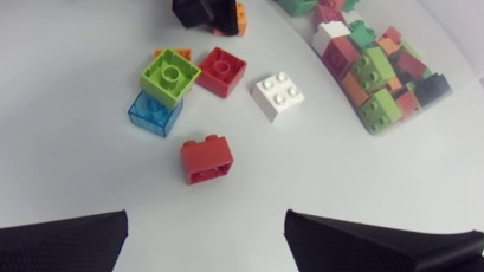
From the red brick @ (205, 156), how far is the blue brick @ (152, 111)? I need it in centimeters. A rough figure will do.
6 cm
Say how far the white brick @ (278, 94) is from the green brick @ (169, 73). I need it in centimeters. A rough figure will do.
9 cm
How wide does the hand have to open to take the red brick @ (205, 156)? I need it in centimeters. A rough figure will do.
3 cm
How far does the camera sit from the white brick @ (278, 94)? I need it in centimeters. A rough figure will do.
21 cm
